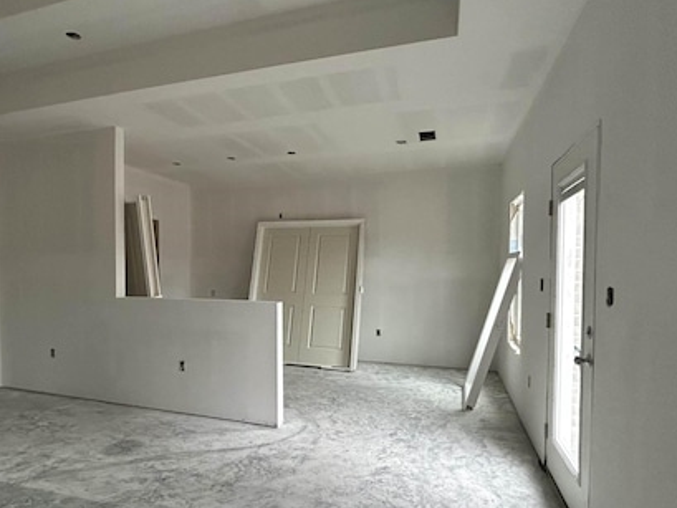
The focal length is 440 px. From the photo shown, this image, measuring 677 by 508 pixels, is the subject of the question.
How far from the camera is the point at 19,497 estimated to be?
2.35 metres

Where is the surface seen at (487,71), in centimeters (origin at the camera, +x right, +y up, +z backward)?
(102, 127, -338)

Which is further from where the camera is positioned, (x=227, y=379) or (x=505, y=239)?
(x=505, y=239)

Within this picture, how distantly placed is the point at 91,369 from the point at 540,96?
4.87 meters

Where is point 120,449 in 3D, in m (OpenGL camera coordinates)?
(-1.69, -1.50, -3.11)

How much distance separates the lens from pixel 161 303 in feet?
13.8

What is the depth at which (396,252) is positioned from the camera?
6618 mm

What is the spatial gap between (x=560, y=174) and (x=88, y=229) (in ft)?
14.0

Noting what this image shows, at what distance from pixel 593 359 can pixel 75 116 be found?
444cm

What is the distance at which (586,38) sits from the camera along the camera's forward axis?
2.49m

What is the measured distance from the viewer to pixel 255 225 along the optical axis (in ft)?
23.8

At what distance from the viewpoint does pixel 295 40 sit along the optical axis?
10.0 ft

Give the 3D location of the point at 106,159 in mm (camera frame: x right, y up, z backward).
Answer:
(-2403, 956, -4359)

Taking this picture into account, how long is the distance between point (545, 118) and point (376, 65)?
1.27 m

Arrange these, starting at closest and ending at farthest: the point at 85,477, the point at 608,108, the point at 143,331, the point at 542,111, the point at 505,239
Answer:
the point at 608,108 < the point at 85,477 < the point at 542,111 < the point at 143,331 < the point at 505,239

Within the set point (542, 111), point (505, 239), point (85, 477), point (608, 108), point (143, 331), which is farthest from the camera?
point (505, 239)

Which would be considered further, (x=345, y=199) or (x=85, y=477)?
(x=345, y=199)

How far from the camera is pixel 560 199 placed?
2.94 metres

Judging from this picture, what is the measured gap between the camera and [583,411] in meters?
2.27

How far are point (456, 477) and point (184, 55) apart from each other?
11.6ft

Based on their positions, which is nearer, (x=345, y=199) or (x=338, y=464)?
(x=338, y=464)

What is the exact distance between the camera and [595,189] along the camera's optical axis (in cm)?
220

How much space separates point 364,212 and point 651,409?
534 cm
